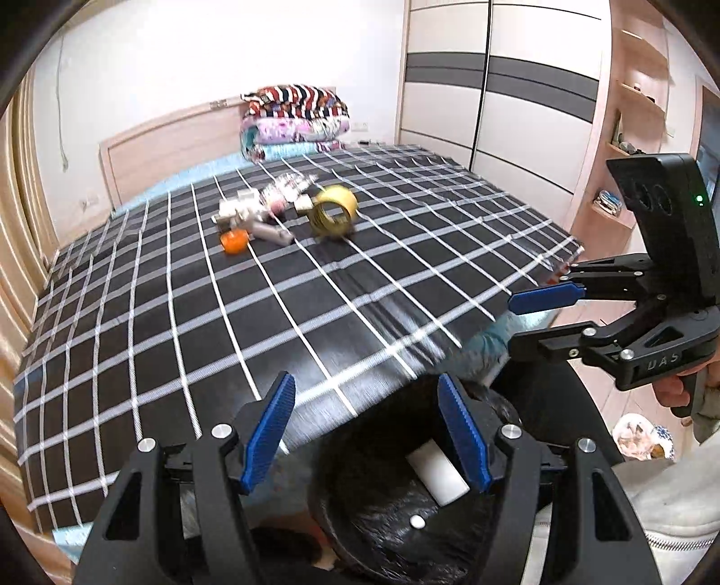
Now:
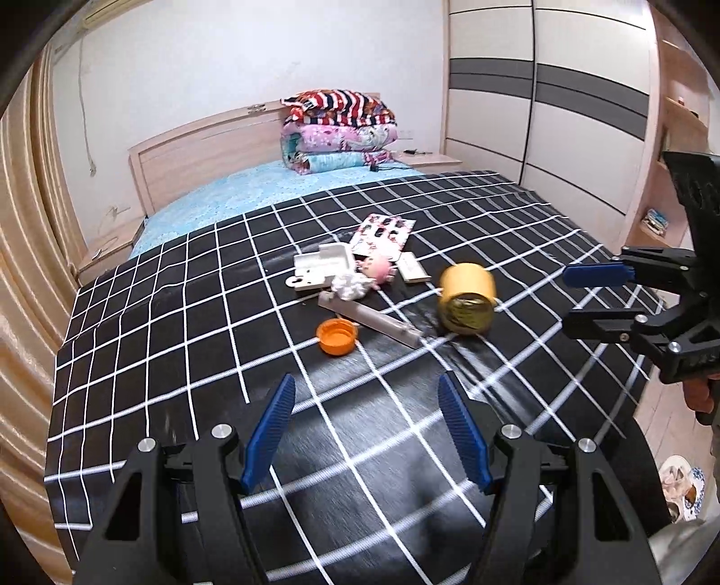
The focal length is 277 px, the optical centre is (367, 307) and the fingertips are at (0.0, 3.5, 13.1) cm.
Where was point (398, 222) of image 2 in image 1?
[304, 177]
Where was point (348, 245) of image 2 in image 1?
[258, 192]
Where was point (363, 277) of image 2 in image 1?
[262, 207]
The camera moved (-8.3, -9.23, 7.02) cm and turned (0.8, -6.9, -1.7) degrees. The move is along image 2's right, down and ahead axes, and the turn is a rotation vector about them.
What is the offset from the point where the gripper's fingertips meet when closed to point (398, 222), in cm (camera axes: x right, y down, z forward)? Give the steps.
Same point in image 1: (304, 177)
Lens distortion: too large to triangulate
Depth ≈ 33.7 cm
Right of the camera ≈ 4.0 cm
Down from the camera ≈ -10.7 cm
Offset = (right, down, depth) − fingertips = (4.0, -10.7, 33.7) − (0.0, 3.5, 13.1) = (4.0, -14.2, 20.6) cm
Between the fingers? no
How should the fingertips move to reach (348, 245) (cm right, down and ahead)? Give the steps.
Same point in image 1: (258, 192)
Lens distortion: too large to triangulate
Depth ≈ 28.0 cm
Right of the camera = (x − centre x) × depth ÷ focal length = (348 − 367) × 28.0 ÷ 277 = -1.9 cm
Down from the camera = (y − centre y) × depth ÷ focal length = (245 − 307) × 28.0 ÷ 277 = -6.3 cm
Offset = (right, down, depth) − fingertips = (-1.9, -6.3, 28.0) − (0.0, 3.5, 13.1) = (-1.9, -9.8, 14.9) cm
Between the fingers? no
